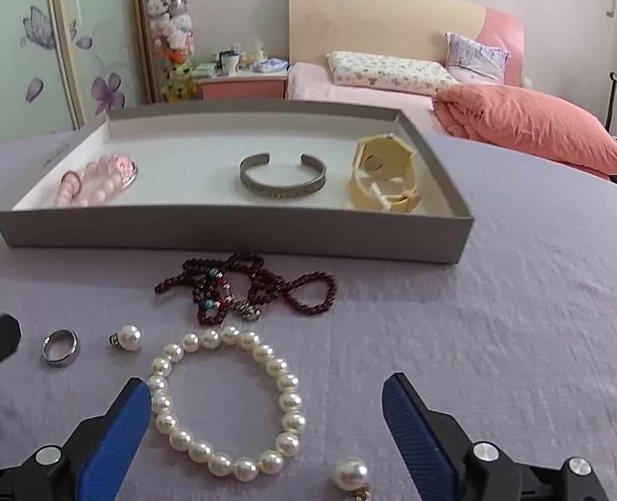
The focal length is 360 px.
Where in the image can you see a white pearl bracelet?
(226, 403)

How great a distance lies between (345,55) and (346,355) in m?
1.891

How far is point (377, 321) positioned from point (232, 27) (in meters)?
2.108

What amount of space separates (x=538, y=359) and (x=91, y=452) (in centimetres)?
20.0

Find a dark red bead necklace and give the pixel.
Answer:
[250,289]

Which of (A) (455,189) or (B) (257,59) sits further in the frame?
(B) (257,59)

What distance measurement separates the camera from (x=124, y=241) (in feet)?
0.649

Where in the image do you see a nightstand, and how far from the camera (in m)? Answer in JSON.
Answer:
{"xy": [244, 83], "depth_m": 1.692}

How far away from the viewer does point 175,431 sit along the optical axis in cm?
12.0

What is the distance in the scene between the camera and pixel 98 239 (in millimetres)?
197

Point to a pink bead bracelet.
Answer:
(95,180)

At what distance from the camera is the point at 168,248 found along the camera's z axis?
0.204 metres

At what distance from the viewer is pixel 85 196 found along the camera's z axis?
246mm

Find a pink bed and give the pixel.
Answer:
(395,102)

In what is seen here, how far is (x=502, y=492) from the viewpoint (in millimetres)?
55

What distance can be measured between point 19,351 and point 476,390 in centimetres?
23.1

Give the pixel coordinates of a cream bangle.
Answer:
(385, 177)

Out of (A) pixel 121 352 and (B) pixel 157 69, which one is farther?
(B) pixel 157 69

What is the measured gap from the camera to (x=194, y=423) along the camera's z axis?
12.6cm

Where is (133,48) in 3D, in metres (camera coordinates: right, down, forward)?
(-0.937, -1.177, 1.631)

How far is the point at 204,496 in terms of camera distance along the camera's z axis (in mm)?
104

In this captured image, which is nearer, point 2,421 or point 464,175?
point 2,421

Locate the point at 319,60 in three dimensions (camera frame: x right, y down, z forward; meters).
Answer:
(0.086, -1.076, 1.842)
